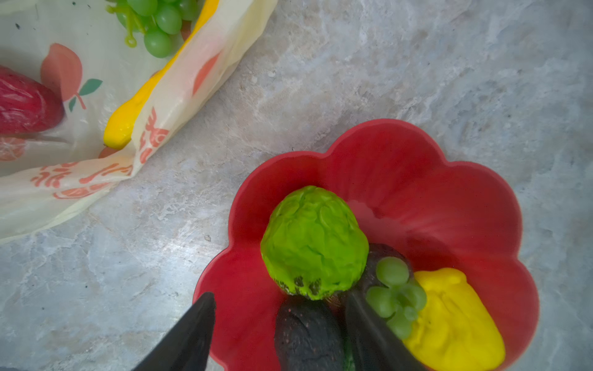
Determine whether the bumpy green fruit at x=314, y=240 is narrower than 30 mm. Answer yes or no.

no

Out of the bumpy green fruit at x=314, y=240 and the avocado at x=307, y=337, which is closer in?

the bumpy green fruit

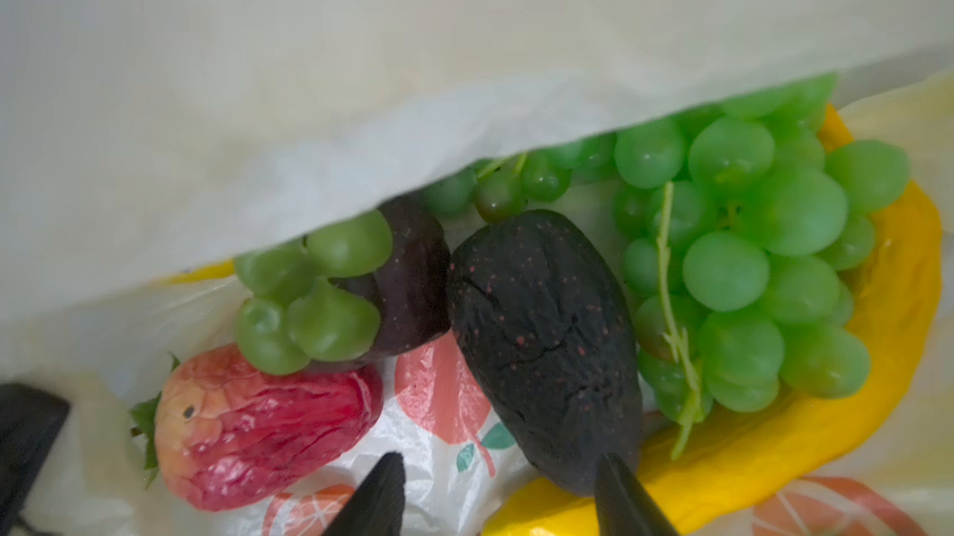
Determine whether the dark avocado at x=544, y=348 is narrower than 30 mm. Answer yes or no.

no

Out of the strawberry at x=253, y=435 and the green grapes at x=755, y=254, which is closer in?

the green grapes

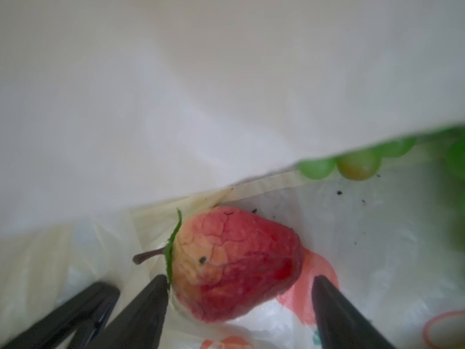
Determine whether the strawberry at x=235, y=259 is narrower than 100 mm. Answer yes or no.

yes

